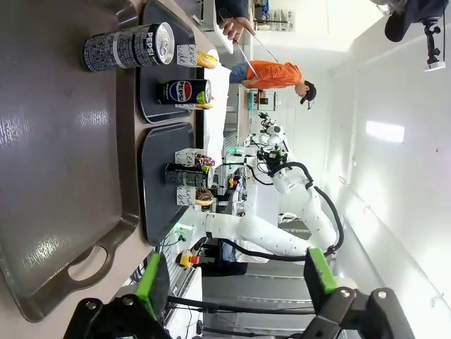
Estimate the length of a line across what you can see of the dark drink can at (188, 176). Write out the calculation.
Real size ≈ 4.5 cm
Edge pixels: (188, 185), (189, 167)
Size in the image = √((189 - 188)² + (185 - 167)²) = 18 px
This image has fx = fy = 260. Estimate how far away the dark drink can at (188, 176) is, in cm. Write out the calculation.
Depth = focal length × real size / size in the image = 260 × 4.5 / 18 = 65.0 cm
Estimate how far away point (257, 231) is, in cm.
99.9
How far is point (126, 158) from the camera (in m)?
0.404
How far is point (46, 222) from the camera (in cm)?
24.1
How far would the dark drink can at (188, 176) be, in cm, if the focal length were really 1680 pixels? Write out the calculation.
Depth = focal length × real size / size in the image = 1680 × 4.5 / 18 = 420.0 cm
